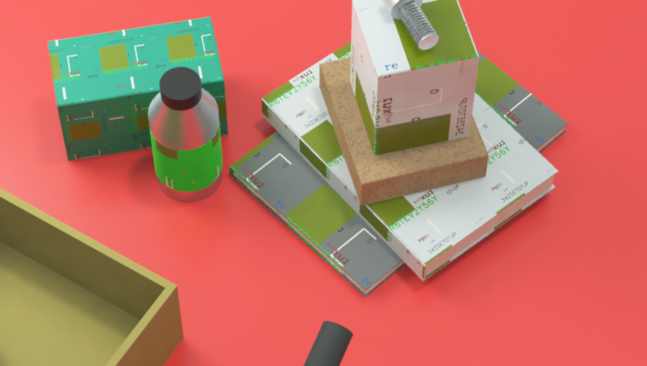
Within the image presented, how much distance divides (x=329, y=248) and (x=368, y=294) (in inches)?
1.78

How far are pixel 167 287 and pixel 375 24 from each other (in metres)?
0.23

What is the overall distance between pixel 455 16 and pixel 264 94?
0.22 metres

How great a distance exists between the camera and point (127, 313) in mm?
1314

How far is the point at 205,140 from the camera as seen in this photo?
1.31 meters

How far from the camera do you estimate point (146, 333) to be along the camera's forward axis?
1234 millimetres

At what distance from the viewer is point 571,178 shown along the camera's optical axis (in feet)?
4.54

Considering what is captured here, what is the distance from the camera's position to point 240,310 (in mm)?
1319

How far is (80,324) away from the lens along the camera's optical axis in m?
1.31

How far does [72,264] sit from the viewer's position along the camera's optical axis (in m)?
1.30

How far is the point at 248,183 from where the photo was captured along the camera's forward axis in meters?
1.37

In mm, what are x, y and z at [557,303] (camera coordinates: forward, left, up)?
(1323, -173, -89)

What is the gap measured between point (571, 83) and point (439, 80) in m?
0.21

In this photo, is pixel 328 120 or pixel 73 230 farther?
pixel 328 120

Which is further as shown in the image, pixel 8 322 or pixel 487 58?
pixel 487 58

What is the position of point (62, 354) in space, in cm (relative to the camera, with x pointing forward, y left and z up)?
(129.5, 18.8, -12.4)

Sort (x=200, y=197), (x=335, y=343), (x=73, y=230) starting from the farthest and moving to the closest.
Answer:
(x=200, y=197)
(x=73, y=230)
(x=335, y=343)
